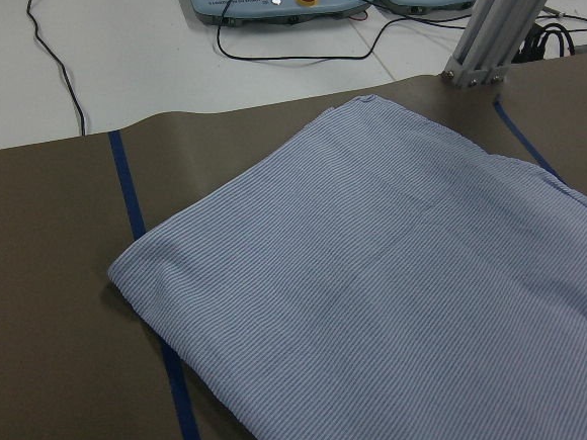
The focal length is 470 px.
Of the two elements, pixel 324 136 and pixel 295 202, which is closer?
pixel 295 202

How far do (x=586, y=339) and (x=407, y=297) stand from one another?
0.468ft

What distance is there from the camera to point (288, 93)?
65.5 cm

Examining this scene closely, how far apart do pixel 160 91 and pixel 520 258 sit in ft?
1.559

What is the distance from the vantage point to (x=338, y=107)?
19.07 inches

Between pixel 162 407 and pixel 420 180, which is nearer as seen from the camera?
pixel 162 407

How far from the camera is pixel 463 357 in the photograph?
34.5cm

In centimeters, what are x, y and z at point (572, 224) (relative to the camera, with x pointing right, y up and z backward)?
(25.6, -0.4, -43.6)

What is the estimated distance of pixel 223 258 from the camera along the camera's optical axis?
366 mm

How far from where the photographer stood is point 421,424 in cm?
31.3

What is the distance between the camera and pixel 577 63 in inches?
23.58

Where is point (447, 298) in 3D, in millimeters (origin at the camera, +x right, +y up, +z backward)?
(121, -62, -372)

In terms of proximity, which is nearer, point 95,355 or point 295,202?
point 95,355

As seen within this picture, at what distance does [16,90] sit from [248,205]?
0.395m

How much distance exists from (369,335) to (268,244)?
0.346 ft

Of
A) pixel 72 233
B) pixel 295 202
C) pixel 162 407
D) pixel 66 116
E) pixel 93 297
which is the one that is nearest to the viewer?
pixel 162 407

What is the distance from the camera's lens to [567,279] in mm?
399

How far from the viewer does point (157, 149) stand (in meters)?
0.422

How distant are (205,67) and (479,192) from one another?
41.6 cm

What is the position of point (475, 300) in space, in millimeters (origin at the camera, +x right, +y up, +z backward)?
(143, -64, -374)

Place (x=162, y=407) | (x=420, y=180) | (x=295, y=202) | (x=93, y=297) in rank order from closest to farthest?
(x=162, y=407) < (x=93, y=297) < (x=295, y=202) < (x=420, y=180)

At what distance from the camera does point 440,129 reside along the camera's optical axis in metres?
0.488

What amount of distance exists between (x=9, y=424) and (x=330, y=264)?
9.41 inches
